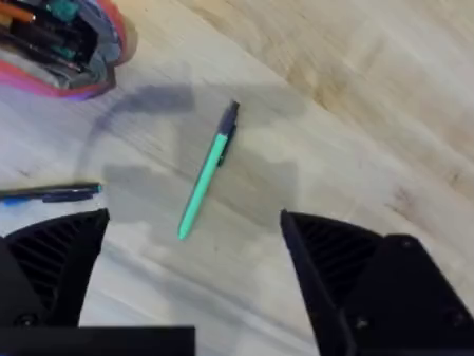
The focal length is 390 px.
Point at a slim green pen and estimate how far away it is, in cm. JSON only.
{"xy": [205, 174], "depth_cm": 37.9}
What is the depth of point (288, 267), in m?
0.422
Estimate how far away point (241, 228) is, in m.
0.405
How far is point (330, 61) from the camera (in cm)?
37.8
